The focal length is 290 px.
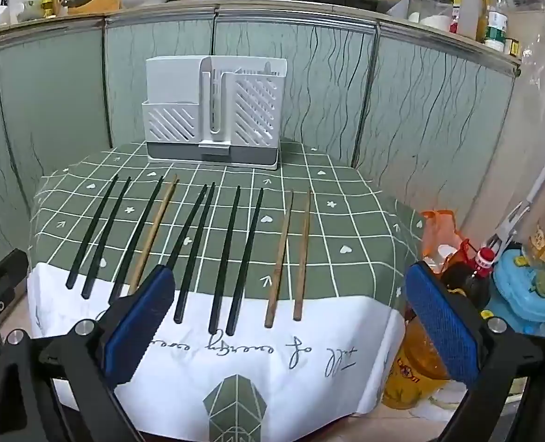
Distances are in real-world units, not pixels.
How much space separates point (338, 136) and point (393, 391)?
675mm

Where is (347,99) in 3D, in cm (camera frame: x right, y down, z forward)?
(20.2, -32.4, 70.1)

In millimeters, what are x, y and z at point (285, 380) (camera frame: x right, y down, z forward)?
(9, 133, 211)

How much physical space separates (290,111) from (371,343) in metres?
0.652

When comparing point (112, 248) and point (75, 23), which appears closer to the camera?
point (112, 248)

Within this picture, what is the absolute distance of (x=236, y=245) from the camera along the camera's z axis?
0.339 metres

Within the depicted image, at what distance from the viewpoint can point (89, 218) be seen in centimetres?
34.4

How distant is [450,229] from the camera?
0.711 metres

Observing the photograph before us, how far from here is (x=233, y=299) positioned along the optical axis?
27.5cm

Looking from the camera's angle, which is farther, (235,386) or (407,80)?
(407,80)

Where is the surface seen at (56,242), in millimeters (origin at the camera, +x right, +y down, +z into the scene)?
(-281, 37, 295)

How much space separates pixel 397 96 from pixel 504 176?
0.395 m

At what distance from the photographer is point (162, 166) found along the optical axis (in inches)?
18.53

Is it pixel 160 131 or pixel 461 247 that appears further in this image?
pixel 461 247

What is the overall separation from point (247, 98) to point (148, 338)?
0.400m

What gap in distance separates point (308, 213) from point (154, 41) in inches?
29.73

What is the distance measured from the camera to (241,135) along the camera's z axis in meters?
0.453

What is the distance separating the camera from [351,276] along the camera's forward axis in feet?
1.016

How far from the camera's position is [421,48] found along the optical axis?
0.557 m

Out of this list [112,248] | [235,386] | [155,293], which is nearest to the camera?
[155,293]

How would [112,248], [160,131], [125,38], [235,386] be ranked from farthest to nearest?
[125,38]
[160,131]
[112,248]
[235,386]

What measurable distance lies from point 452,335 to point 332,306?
21.3 centimetres

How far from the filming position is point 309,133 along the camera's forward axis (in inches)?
30.94
